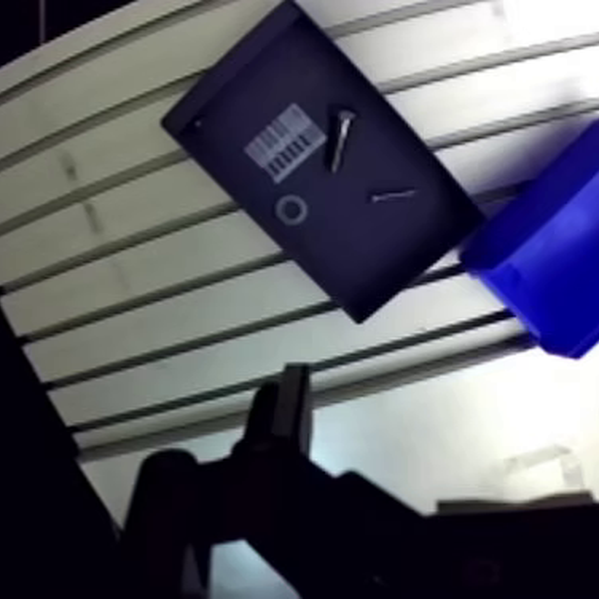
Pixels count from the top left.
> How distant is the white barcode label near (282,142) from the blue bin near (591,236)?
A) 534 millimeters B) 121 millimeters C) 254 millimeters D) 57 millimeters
C)
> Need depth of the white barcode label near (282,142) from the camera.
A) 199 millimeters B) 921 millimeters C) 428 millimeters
C)
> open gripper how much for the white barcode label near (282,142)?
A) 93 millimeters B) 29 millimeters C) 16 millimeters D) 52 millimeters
D)
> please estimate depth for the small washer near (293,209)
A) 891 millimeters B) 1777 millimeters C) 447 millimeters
C)
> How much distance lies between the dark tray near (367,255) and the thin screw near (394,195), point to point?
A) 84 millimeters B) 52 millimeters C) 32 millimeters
B)
